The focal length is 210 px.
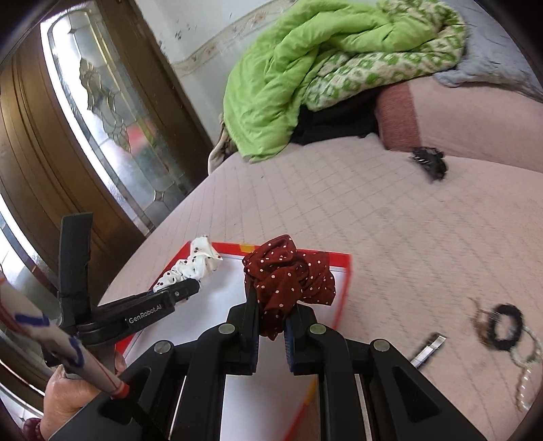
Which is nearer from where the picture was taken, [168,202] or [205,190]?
[205,190]

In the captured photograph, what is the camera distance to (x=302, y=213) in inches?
13.26

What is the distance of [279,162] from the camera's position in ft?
1.65

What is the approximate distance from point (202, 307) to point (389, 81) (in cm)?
59.4

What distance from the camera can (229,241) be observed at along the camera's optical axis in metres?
0.35

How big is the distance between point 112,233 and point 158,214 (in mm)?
247

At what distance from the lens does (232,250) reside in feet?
0.96

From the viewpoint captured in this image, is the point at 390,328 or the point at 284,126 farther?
the point at 284,126

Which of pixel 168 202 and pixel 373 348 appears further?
pixel 168 202

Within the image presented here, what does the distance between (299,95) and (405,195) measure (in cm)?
42.3

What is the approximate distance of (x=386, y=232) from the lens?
0.24 meters

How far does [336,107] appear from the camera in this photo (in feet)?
1.49

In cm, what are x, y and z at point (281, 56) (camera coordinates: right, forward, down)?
(3.6, 41.8, -49.1)

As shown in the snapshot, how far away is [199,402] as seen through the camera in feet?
0.13

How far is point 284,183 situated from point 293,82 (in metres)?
0.30

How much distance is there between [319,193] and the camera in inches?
14.22

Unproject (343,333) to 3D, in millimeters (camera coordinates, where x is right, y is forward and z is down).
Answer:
(73, 175, 95)
